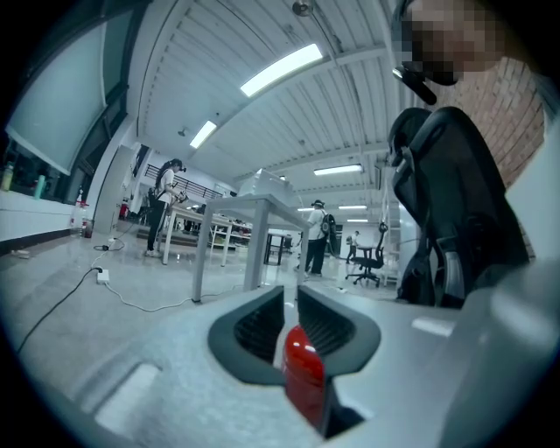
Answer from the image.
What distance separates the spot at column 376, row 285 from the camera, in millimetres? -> Along the camera's viewing axis, the spot at column 376, row 285 is 1730 millimetres out.
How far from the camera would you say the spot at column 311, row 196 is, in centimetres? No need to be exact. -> In this image, the depth of the spot at column 311, row 196 is roughly 469 centimetres.
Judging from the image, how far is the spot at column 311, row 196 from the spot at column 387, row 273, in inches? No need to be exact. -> The distance from the spot at column 311, row 196 to the spot at column 387, row 273 is 139 inches.
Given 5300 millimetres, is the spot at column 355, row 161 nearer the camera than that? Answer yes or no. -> yes
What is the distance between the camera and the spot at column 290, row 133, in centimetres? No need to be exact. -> Along the camera's viewing axis, the spot at column 290, row 133 is 246 centimetres out.
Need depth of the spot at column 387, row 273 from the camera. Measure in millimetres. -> The camera sees the spot at column 387, row 273 at a depth of 1730 millimetres.
